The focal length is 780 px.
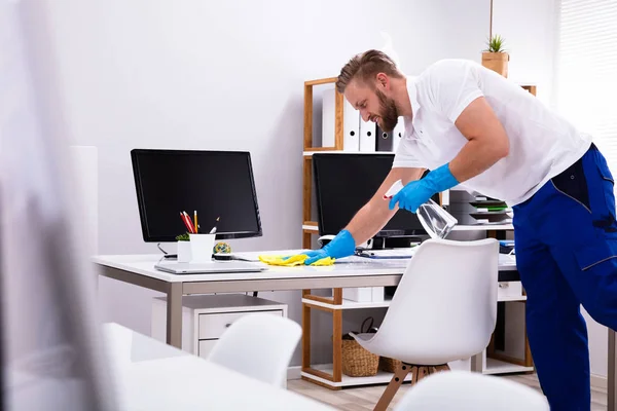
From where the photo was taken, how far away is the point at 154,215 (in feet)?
8.07

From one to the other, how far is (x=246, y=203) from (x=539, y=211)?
0.98 metres

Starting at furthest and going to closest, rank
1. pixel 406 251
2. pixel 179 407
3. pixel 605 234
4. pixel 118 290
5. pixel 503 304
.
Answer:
pixel 503 304 > pixel 118 290 > pixel 406 251 > pixel 605 234 > pixel 179 407

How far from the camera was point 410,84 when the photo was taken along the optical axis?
93.4 inches

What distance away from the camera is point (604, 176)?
7.34ft

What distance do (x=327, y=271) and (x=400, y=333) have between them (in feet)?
1.02

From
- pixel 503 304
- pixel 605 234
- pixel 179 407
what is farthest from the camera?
pixel 503 304

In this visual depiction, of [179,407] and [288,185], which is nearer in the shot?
[179,407]

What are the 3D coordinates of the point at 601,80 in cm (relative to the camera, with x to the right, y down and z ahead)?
(153, -65, 407)

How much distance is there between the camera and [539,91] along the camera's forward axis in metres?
4.45

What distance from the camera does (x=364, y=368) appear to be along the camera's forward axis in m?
3.78

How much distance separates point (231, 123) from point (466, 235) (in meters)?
1.49

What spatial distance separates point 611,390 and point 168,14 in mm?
2476

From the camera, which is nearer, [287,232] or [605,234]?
[605,234]

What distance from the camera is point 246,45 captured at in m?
3.84

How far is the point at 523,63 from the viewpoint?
14.5 feet

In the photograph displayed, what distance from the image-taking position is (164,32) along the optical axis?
3629mm

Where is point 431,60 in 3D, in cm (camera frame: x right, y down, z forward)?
(68, -81, 434)

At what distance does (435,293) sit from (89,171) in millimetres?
1109

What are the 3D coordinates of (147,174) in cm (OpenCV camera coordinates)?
(-51, -10, 246)

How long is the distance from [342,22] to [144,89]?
1.15m

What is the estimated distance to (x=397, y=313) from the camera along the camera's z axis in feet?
7.70

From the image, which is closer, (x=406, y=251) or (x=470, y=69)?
(x=470, y=69)
